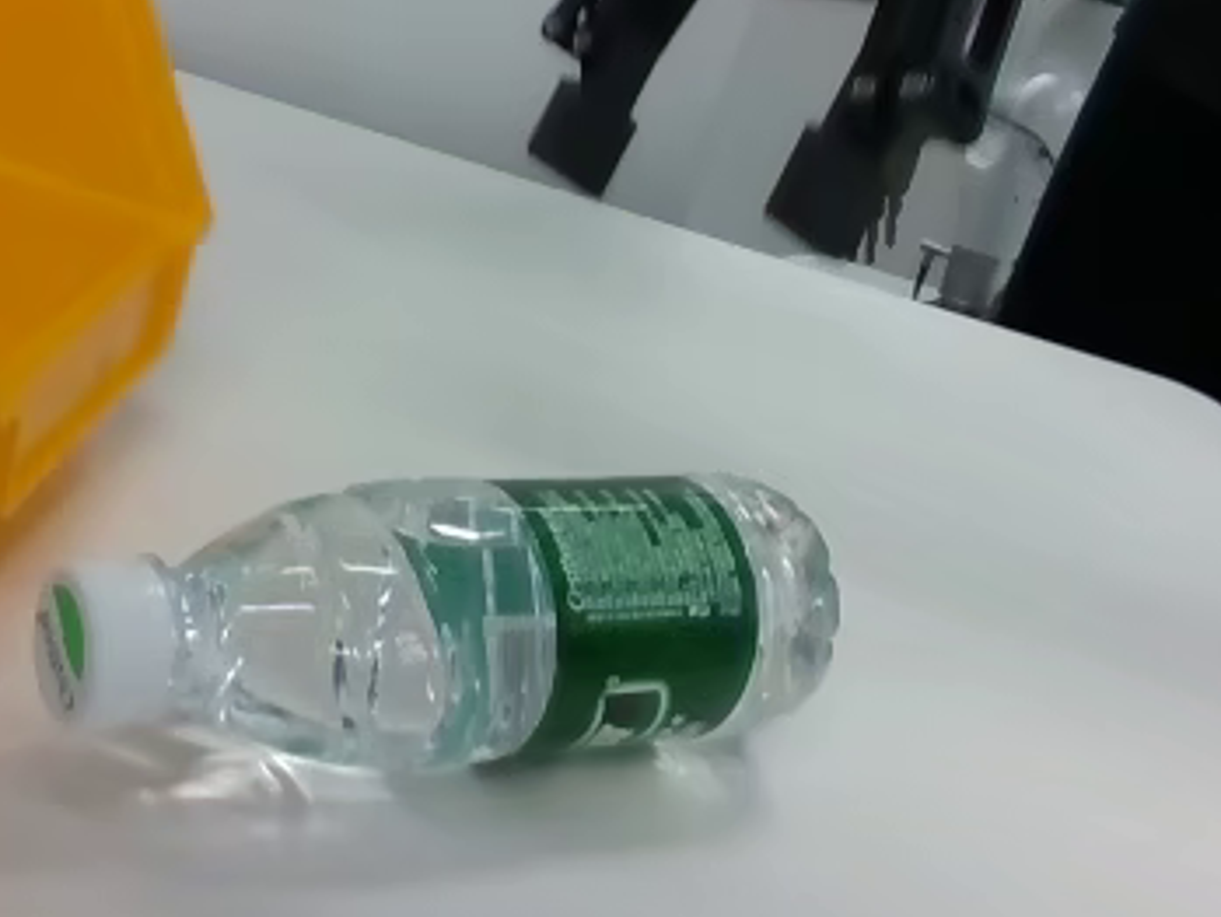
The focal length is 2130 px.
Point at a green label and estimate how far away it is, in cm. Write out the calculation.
Pixel: (645, 558)
Edge pixels: (624, 481), (645, 739)
Size in the image = sqrt((645 - 624)**2 + (739 - 481)**2) = 259 px
Physical size ~ 5.5 cm
Depth = focal length * physical size / size in the image = 2130 * 5.5 / 259 = 45.2 cm
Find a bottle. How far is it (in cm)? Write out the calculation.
Pixel: (411, 621)
Edge pixels: (435, 480), (439, 767)
Size in the image = sqrt((439 - 435)**2 + (767 - 480)**2) = 287 px
Physical size ~ 5.9 cm
Depth = focal length * physical size / size in the image = 2130 * 5.9 / 287 = 43.8 cm
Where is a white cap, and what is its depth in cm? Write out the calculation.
Pixel: (106, 635)
Edge pixels: (106, 561), (106, 726)
Size in the image = 726 - 561 = 165 px
Physical size ~ 3.1 cm
Depth = focal length * physical size / size in the image = 2130 * 3.1 / 165 = 40.0 cm
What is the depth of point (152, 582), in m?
0.41
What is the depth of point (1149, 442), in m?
0.75
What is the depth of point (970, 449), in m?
0.70
